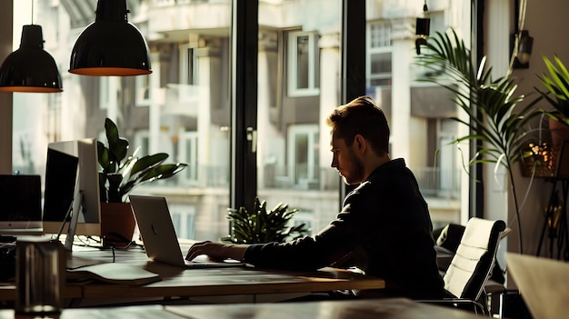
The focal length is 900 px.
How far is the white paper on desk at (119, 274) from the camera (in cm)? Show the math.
Edges: (66, 271), (159, 276)
True size ≈ 25.5 cm
Size in the image = √((159 − 66)² + (276 − 271)²) = 93 px
Depth = focal length × true size ÷ size in the image = 900 × 25.5 ÷ 93 = 246.8 cm
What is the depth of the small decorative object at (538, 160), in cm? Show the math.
Edges: (520, 161), (556, 161)
True size ≈ 24.3 cm
Size in the image = 556 − 520 = 36 px
Depth = focal length × true size ÷ size in the image = 900 × 24.3 ÷ 36 = 607.5 cm
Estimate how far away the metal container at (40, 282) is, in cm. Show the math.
Edges: (40, 238), (39, 317)
True size ≈ 14.0 cm
Size in the image = √((40 − 39)² + (317 − 238)²) = 79 px
Depth = focal length × true size ÷ size in the image = 900 × 14.0 ÷ 79 = 159.5 cm
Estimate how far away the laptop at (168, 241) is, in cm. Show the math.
Edges: (130, 195), (217, 267)
True size ≈ 37.7 cm
Size in the image = √((217 − 130)² + (267 − 195)²) = 113 px
Depth = focal length × true size ÷ size in the image = 900 × 37.7 ÷ 113 = 300.3 cm
